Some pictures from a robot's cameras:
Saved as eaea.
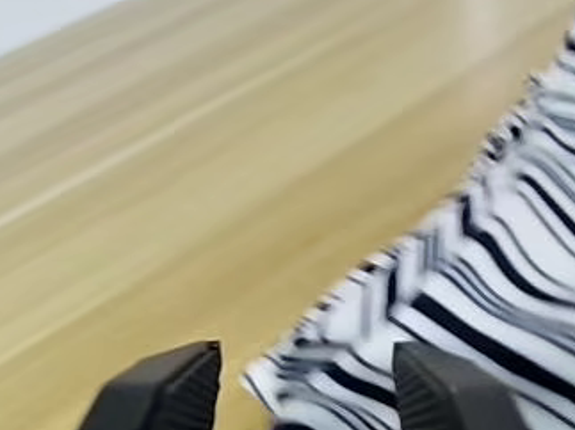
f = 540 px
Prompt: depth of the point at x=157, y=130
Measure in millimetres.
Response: 333

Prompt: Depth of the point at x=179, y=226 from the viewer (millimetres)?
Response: 242

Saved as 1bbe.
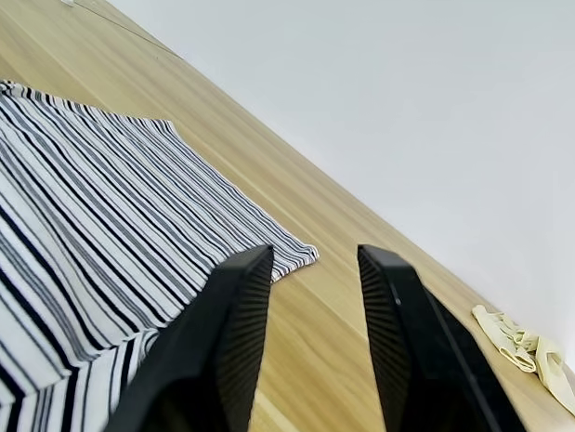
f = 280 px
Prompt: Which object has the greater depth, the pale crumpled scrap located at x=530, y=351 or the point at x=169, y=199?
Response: pale crumpled scrap located at x=530, y=351

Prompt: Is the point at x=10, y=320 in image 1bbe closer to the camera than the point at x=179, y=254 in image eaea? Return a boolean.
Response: true

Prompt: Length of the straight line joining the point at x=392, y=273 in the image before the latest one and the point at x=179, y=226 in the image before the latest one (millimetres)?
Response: 112

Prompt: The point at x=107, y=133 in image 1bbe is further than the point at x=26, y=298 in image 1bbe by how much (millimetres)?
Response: 193

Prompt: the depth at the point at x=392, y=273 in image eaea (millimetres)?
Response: 165

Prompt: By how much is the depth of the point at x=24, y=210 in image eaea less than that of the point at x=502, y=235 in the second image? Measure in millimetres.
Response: 317

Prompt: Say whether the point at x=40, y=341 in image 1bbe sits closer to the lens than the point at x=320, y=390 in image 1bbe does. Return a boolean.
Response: true

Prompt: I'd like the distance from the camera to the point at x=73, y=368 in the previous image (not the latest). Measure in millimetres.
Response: 184

